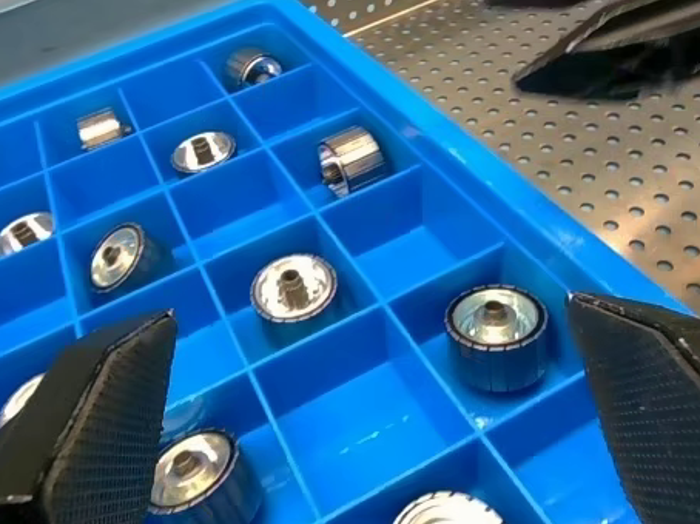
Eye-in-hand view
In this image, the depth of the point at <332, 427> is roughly 0.23 m.
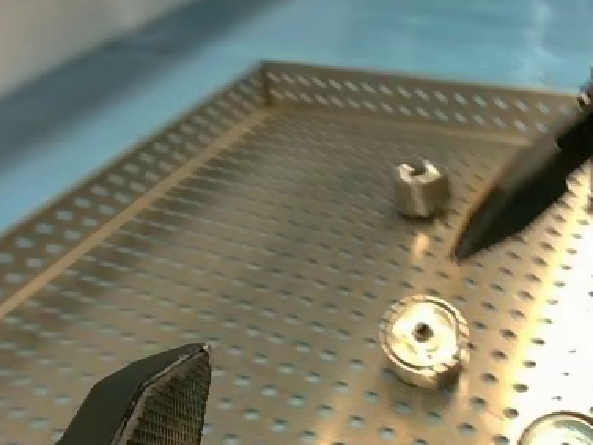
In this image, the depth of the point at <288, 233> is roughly 0.38 m.
